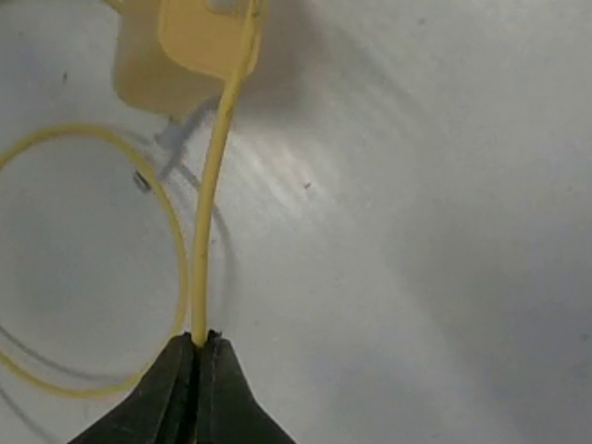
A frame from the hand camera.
- the depth at the spot at (24,408)? Give it in cm.
- roughly 27.3 cm
- From where this photo was taken, how far away is the spot at (381,192)? Give it in cm.
- roughly 21.8 cm
- Is the spot at (273,148) less than 9 cm from the camera? Return a boolean.
- false
- Give me the range from the camera to the spot at (345,349). Give it in cm.
- roughly 22.9 cm
- What's the distance to the spot at (150,323) from the camera position? Give it in cm.
- roughly 24.9 cm
- distance from camera to the spot at (215,44)? Give it in cm.
- roughly 17.6 cm
- Between the spot at (273,148) and the spot at (381,192), what's the distance? Give it in cm.
- roughly 3.6 cm
